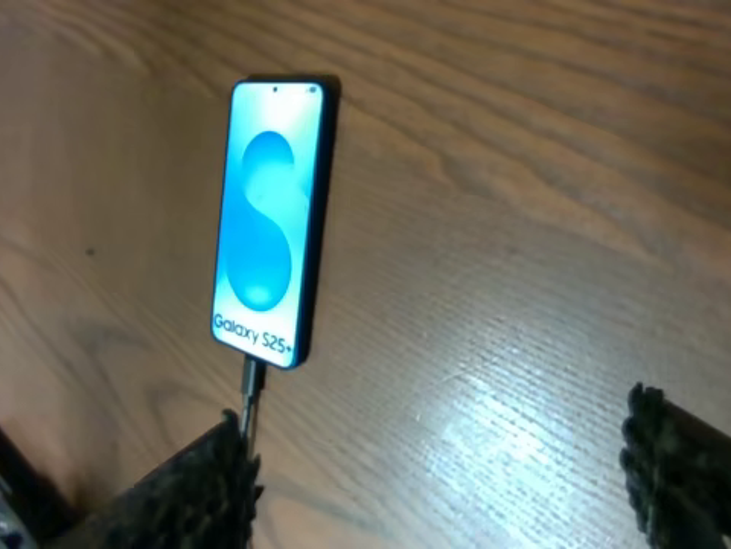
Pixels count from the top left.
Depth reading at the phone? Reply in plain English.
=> In this image, the depth of the phone is roughly 0.263 m.
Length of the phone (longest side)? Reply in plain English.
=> Measured end to end, the phone is approximately 0.155 m.
